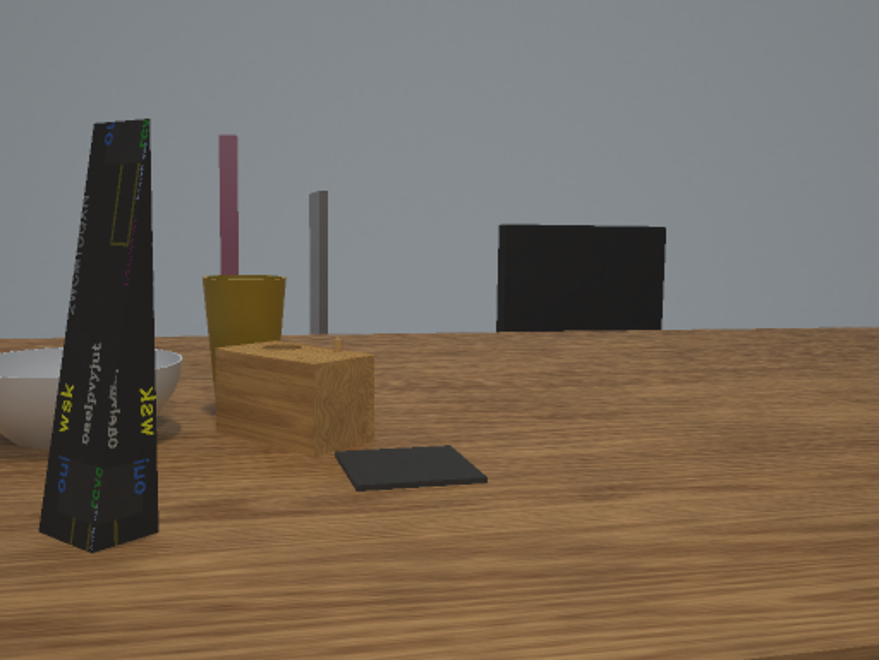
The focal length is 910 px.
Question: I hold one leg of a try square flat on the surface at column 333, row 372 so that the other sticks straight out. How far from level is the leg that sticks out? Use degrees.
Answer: 0

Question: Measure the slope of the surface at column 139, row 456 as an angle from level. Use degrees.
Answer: 90

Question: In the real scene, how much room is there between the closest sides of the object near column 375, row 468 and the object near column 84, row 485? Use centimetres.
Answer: 12.0

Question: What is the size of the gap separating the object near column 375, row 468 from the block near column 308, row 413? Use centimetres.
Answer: 1.0

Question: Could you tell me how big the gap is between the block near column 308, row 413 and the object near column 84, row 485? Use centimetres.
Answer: 15.6

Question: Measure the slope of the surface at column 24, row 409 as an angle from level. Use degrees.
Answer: 65

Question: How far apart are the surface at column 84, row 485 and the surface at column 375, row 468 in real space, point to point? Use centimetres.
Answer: 18.7

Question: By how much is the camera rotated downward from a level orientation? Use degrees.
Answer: 7

